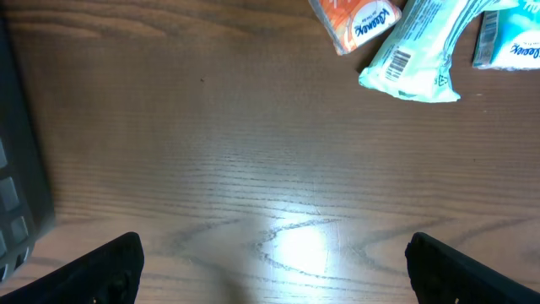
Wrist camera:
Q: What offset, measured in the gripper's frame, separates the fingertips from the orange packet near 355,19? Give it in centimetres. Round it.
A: 6 to the right; 7 up; 16 forward
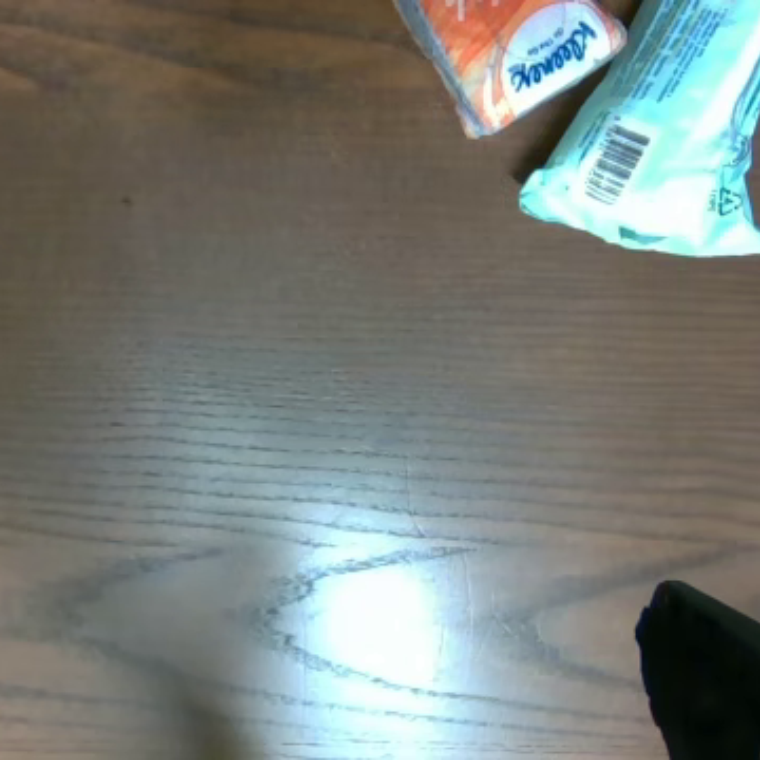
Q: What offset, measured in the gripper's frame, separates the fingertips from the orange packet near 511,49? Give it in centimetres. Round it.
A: 6 to the right; 7 up; 16 forward
